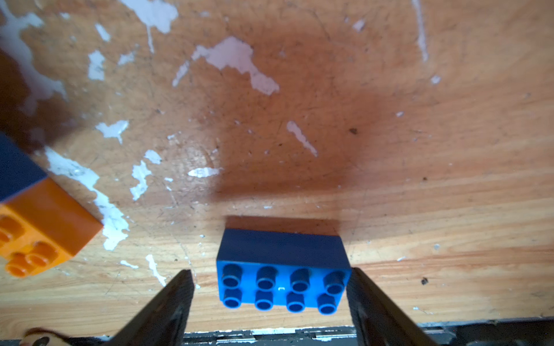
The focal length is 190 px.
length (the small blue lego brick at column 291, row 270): 6.2cm
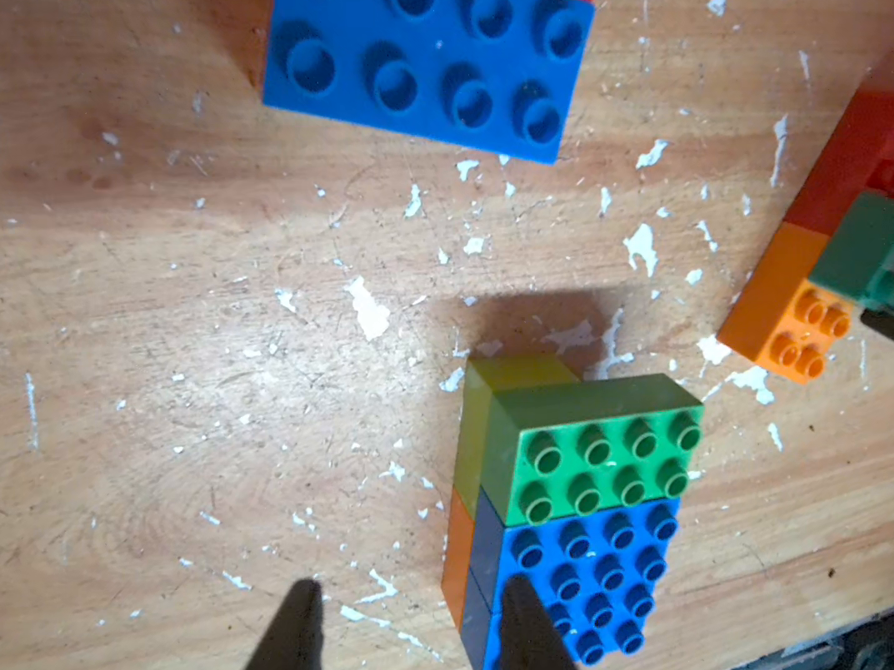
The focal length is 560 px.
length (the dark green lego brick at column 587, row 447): 6.6cm
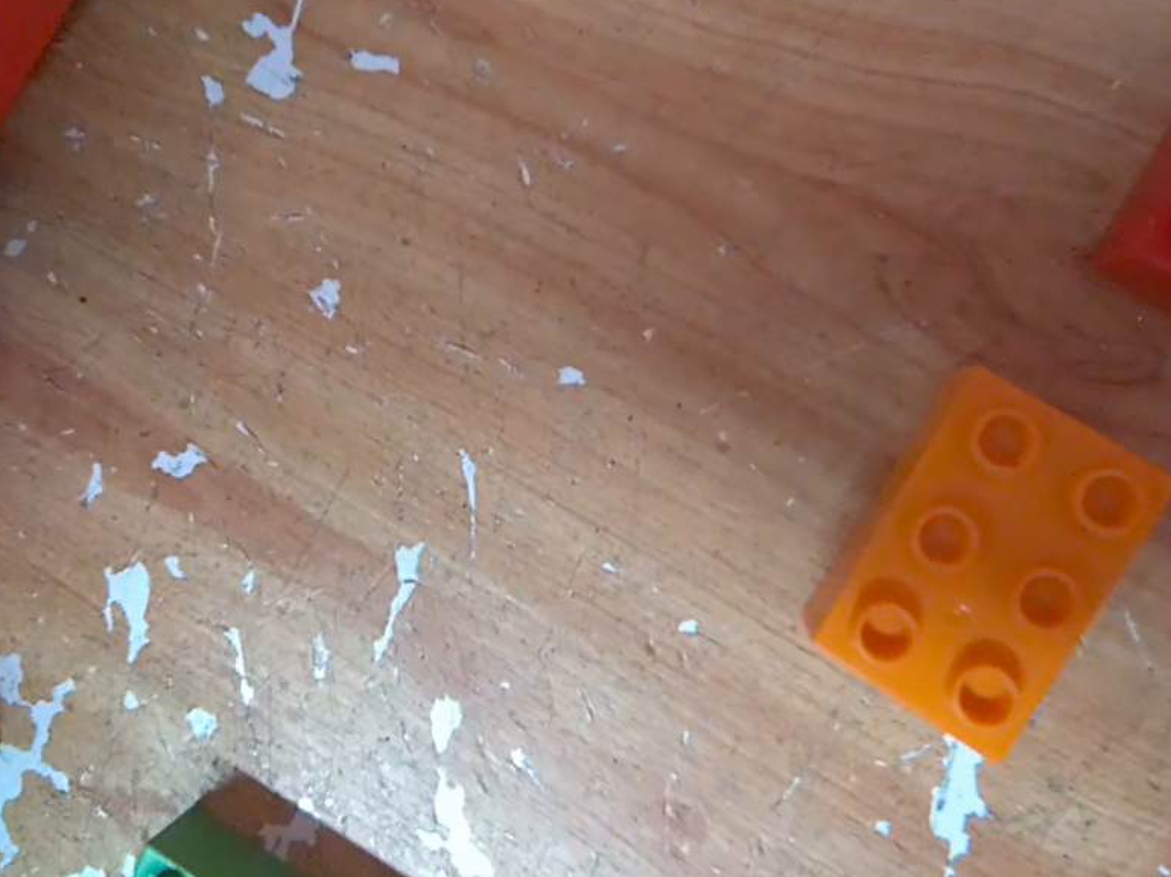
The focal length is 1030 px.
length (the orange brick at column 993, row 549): 4.7cm
